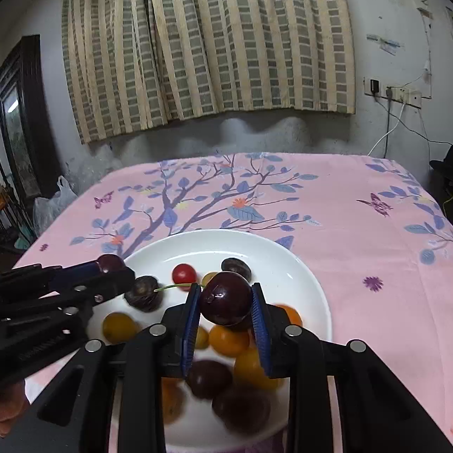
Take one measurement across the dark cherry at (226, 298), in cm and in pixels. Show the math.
True size: about 3.0 cm
Endpoints: (218, 324), (235, 272)
Apparent size = sqrt((235 - 218)^2 + (324 - 272)^2) = 55 px
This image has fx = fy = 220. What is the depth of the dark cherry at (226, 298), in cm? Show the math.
Distance = focal length * true size / apparent size = 220 * 3.0 / 55 = 12.0 cm
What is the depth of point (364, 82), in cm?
62.5
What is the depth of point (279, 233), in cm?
30.9
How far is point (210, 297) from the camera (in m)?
0.111
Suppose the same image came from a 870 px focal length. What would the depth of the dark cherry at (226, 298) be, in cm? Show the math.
Distance = focal length * true size / apparent size = 870 * 3.0 / 55 = 47.5 cm
